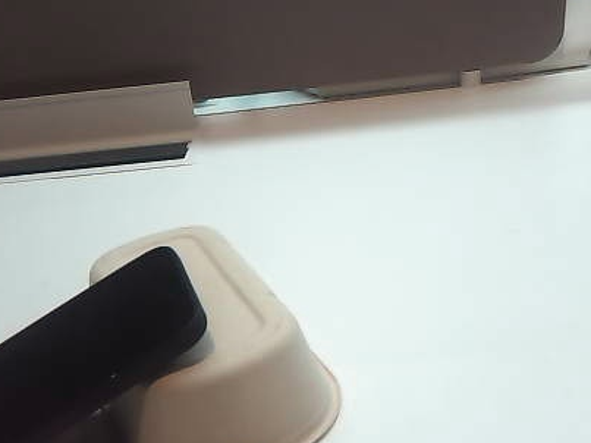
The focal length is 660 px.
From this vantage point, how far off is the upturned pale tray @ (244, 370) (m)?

approx. 0.302 m

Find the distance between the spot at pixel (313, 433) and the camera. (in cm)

approx. 32.2 cm

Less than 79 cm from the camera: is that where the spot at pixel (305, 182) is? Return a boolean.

true

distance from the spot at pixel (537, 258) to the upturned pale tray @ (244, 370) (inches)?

approx. 9.1 in

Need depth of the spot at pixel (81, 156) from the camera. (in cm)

approx. 72.2 cm

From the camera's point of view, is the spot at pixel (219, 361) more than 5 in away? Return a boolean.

true

